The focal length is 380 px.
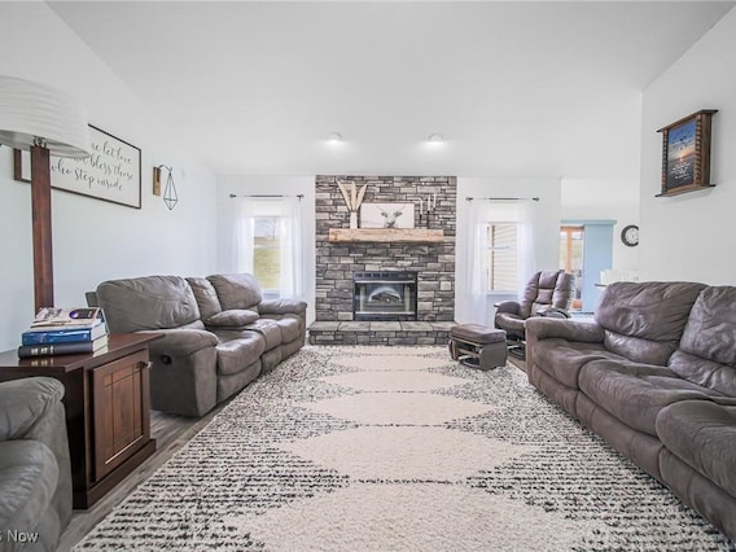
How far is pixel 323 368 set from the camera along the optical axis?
3747 mm

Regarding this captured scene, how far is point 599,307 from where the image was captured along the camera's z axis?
3.07 metres

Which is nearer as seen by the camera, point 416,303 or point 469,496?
point 469,496

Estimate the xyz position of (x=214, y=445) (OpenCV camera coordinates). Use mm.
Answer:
(-879, 972, 2193)

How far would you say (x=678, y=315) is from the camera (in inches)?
94.3

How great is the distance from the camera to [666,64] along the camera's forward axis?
2.92 metres

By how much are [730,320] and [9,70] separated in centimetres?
438

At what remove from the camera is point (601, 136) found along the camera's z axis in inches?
167

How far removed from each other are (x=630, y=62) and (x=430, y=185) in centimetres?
284

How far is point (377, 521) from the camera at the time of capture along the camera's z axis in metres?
1.52

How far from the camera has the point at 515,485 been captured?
5.75 ft

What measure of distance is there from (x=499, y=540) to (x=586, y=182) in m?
5.97

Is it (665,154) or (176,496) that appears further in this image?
(665,154)

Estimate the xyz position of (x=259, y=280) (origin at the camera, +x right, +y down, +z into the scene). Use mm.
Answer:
(-1607, 68, 5675)

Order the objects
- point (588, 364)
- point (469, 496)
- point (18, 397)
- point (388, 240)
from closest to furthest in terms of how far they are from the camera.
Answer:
point (18, 397) → point (469, 496) → point (588, 364) → point (388, 240)

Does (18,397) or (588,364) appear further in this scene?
(588,364)

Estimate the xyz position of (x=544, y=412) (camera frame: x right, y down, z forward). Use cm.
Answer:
(126, 97, 262)

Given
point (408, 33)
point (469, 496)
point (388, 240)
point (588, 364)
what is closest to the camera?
point (469, 496)

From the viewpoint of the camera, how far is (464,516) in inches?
60.6

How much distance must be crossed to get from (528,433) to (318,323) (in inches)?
138

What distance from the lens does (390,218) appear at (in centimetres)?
548

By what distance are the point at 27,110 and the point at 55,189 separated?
1162 mm

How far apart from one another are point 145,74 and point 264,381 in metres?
2.88
